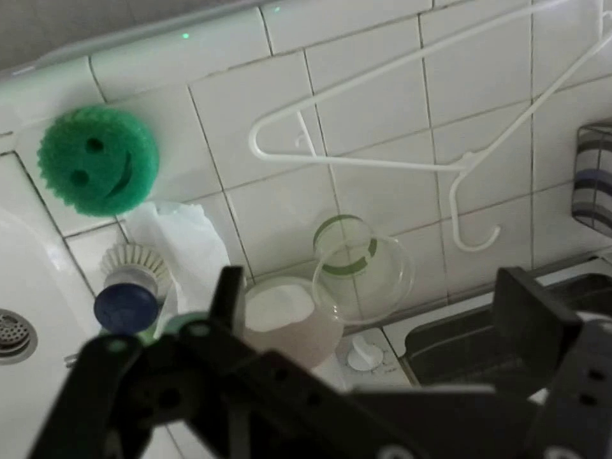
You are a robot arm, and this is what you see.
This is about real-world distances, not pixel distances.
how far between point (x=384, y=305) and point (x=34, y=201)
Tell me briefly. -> It's about 40.5cm.
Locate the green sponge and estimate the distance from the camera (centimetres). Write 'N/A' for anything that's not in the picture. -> (x=99, y=160), 40.3cm
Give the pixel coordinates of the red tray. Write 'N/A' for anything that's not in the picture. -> N/A
